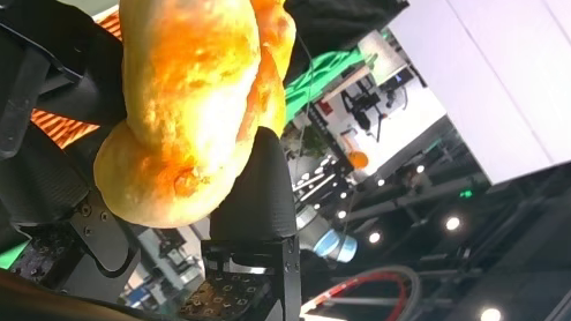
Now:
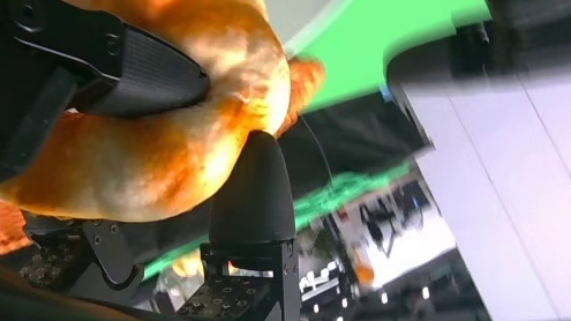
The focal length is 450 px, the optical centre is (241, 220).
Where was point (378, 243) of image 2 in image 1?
[366, 129]
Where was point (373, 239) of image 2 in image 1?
[360, 126]
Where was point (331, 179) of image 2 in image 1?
[311, 61]
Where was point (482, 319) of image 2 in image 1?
[478, 180]
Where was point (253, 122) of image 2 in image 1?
moved
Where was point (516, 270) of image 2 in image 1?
[505, 123]
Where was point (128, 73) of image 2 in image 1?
moved
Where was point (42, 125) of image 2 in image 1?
on the gripper
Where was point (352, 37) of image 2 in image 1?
out of view
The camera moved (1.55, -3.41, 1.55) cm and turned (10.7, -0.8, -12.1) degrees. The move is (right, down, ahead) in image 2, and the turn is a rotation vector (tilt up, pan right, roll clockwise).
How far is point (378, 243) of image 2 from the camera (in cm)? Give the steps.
Match in image 1: (366, 129)
Lens distortion: small
Without the rotation = (366, 129) rotated by (-10.7, 0.8, 12.1) degrees = (378, 242)
Parallax in y = 242 - 243 = -1 px, too small to triangulate
Depth ≈ 569.0 cm
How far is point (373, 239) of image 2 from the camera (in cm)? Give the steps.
Match in image 1: (360, 126)
Lens distortion: small
Without the rotation = (360, 126) rotated by (-10.7, 0.8, 12.1) degrees = (373, 238)
Parallax in y = 238 - 239 = -1 px, too small to triangulate
Depth ≈ 569.8 cm
